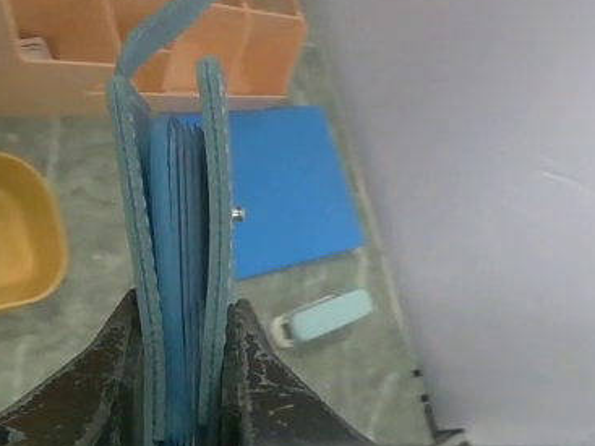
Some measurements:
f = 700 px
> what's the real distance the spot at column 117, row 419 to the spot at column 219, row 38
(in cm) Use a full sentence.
In the real scene, the spot at column 117, row 419 and the spot at column 219, row 38 are separated by 57.6 centimetres, point to point.
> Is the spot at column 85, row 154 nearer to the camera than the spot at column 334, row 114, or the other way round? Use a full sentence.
Between the spot at column 334, row 114 and the spot at column 85, row 154, the one closer to the camera is the spot at column 85, row 154.
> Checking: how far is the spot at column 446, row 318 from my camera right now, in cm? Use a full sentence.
The z-distance from the camera to the spot at column 446, row 318 is 84.9 centimetres.
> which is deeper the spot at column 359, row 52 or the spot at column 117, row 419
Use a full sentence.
Checking the spot at column 359, row 52 against the spot at column 117, row 419, the farther from the camera turns out to be the spot at column 359, row 52.
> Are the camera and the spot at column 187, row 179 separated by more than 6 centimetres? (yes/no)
Yes.
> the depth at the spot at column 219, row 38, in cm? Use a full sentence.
The depth at the spot at column 219, row 38 is 62.4 centimetres.
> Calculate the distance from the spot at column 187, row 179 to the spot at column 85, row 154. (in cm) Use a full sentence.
Measured in 3D, the distance from the spot at column 187, row 179 to the spot at column 85, row 154 is 45.3 centimetres.
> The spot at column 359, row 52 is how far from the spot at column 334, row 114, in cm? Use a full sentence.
The vector from the spot at column 334, row 114 to the spot at column 359, row 52 has a length of 10.6 centimetres.
